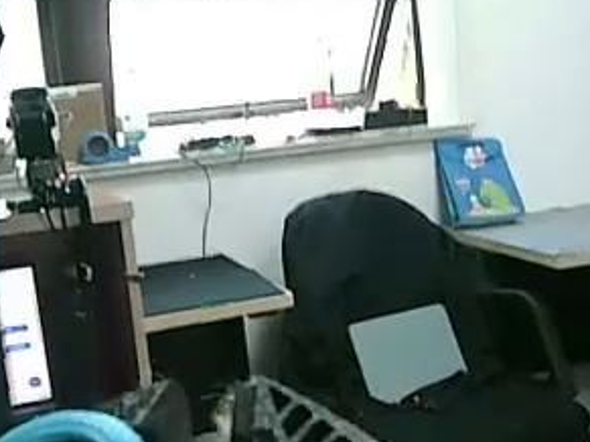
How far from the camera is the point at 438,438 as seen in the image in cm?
182.7

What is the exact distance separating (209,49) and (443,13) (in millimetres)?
675

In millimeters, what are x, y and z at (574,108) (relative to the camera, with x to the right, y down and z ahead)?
(837, -335, 2766)

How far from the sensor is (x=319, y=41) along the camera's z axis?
2.64 metres

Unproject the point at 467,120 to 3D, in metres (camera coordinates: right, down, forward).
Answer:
(0.501, -0.291, 2.681)

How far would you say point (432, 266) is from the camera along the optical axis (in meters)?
2.12

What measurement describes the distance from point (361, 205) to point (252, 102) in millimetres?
627

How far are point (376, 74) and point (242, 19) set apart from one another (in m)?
0.42

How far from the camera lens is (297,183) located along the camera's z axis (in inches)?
99.83

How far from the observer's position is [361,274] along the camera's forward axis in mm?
2034

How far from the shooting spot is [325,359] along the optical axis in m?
1.96

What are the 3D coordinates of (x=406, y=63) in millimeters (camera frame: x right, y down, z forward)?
(325, -457, 2693)

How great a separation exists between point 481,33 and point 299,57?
0.54m

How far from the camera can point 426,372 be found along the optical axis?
2.02 metres

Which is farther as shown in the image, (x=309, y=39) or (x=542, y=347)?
(x=309, y=39)

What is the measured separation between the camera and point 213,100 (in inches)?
101.47

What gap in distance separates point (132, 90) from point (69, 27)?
229mm

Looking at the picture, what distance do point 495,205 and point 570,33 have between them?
56.9cm

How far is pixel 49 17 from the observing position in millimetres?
2402
